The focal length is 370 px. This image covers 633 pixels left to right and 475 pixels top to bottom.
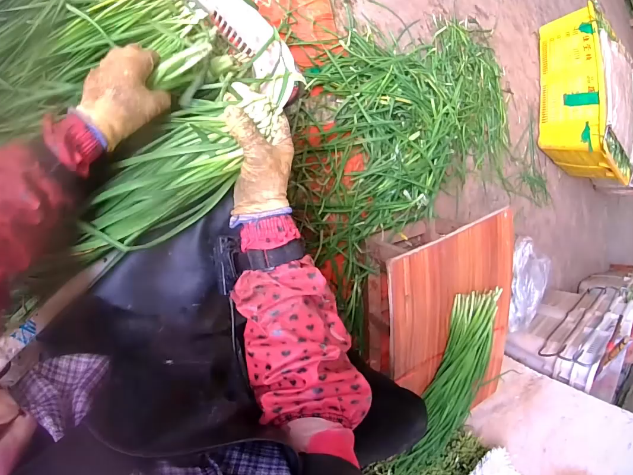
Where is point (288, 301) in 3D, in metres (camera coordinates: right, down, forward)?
(-0.026, 0.063, 0.359)

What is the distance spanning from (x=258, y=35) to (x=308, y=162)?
43.3cm

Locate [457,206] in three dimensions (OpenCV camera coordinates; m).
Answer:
(0.468, -0.081, 1.137)

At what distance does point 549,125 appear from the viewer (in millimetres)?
1270

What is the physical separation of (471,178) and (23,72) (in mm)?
1246

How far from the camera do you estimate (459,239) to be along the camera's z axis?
725mm

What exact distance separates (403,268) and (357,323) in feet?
1.271

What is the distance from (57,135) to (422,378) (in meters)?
0.815

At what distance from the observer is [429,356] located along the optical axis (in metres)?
0.761

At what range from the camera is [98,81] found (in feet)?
0.948

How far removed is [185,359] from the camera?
1.350 ft

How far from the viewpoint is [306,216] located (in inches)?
33.41

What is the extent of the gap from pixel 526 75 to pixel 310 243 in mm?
1226

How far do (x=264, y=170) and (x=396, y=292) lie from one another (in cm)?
41.1

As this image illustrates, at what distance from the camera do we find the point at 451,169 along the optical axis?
1086mm

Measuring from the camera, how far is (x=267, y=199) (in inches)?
13.98

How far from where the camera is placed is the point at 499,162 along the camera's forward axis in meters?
1.222

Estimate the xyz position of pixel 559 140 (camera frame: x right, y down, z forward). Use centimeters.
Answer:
(105.4, -32.5, 124.1)
